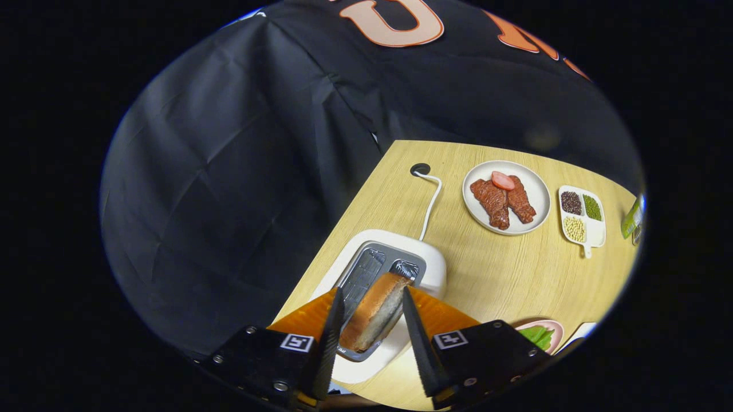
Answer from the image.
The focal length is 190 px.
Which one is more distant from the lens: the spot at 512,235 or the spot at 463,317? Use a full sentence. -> As for the spot at 512,235 and the spot at 463,317, the farther away is the spot at 512,235.
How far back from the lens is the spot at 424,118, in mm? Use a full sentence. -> The spot at 424,118 appears at a camera distance of 623 millimeters.
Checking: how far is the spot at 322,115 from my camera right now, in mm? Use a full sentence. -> The distance between the lens and the spot at 322,115 is 645 millimeters.
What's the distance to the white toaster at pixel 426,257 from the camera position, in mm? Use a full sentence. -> Seen from the camera, the white toaster at pixel 426,257 lies at a depth of 171 millimeters.
